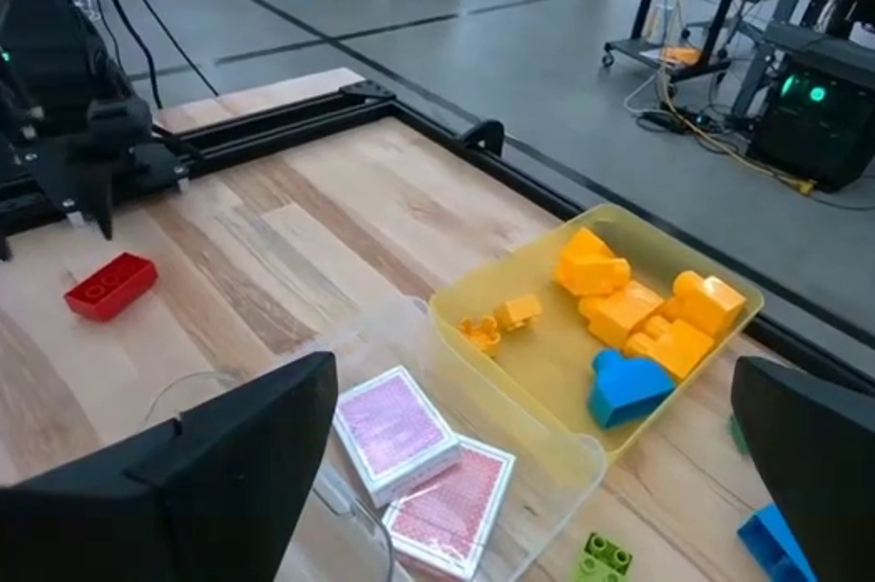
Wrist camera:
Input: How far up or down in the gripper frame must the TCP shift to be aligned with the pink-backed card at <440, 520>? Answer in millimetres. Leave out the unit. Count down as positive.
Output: 210
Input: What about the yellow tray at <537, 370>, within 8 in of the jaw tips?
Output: No.
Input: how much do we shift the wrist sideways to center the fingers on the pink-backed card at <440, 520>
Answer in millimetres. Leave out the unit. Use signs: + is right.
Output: -41
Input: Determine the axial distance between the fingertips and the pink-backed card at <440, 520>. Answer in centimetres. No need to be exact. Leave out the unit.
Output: 18
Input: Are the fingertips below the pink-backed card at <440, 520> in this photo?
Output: No.
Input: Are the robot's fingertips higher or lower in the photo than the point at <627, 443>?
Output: Higher.
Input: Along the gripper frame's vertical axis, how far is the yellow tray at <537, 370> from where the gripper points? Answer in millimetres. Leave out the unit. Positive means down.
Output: 186
